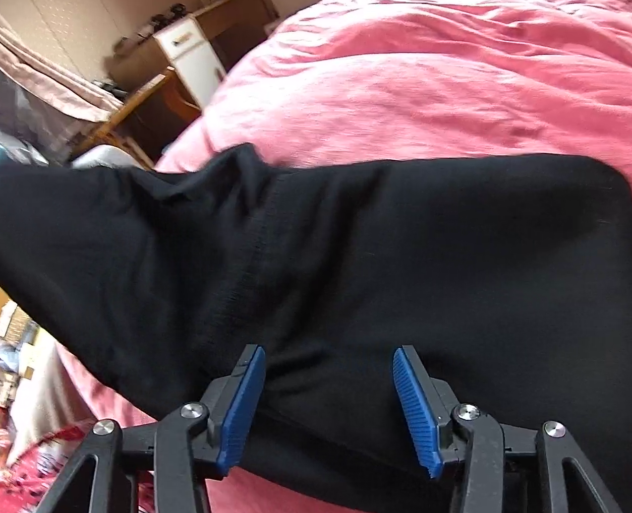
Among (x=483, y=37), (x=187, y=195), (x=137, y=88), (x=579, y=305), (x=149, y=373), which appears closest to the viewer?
(x=579, y=305)

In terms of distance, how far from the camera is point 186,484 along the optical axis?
0.156 ft

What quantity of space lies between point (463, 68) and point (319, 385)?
324 millimetres

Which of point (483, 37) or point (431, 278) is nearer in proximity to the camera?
point (431, 278)

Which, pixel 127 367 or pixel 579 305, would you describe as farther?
pixel 127 367

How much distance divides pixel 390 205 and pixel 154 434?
14.6cm

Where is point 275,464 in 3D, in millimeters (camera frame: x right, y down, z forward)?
(-21, 102, 129)

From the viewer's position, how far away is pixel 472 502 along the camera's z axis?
0.136ft

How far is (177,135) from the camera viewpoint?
1329mm

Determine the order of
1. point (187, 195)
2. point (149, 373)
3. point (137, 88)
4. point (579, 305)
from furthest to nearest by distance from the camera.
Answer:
point (137, 88) → point (187, 195) → point (149, 373) → point (579, 305)

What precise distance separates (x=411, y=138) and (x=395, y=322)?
0.17 m

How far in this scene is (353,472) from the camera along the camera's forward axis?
119mm

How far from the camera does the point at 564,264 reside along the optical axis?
0.385 feet

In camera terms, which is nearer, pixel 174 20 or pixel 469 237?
pixel 469 237

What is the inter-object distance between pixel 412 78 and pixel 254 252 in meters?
0.24

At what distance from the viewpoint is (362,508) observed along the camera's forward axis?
0.11 m

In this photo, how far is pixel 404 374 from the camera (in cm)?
10.3

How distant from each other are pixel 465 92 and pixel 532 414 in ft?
0.89

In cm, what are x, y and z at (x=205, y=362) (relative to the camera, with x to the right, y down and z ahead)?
(-6.3, 5.9, 16.3)

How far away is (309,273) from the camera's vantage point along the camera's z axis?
0.543ft

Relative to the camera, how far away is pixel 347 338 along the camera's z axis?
0.15m

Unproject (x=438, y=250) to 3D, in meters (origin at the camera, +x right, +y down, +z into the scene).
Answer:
(0.060, -0.003, 0.145)

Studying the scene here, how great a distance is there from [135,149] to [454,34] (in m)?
1.25
